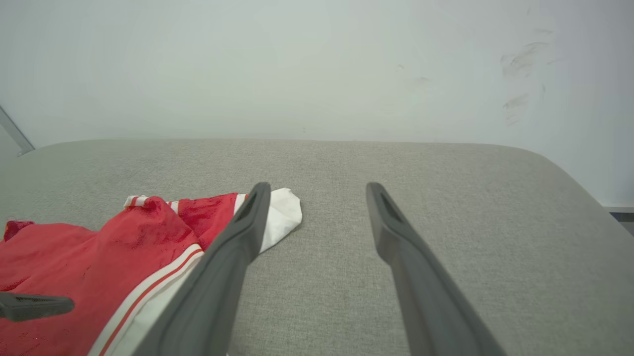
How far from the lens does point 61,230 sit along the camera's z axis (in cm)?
26.0

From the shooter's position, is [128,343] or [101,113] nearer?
[128,343]

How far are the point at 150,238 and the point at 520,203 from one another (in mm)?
417

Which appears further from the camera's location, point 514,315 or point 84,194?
point 84,194

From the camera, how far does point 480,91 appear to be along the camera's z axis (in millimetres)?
508

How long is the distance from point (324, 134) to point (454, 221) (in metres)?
0.40

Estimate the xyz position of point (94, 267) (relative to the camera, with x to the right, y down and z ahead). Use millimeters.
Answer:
(-188, 80, 197)

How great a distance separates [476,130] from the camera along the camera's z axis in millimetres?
558

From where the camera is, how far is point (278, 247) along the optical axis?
0.26m

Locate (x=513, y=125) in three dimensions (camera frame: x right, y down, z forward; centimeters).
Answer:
(45.4, -11.2, 54.0)

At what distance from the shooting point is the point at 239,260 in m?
0.07

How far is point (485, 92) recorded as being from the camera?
1.665 ft

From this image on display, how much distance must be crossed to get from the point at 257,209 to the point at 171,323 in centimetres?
4.3

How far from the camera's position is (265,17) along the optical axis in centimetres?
47.6

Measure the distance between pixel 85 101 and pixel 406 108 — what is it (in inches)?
33.35

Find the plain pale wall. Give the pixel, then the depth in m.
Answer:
[297,64], 0.522 m

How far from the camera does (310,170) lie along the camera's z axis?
365mm

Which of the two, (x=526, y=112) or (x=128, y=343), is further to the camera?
(x=526, y=112)
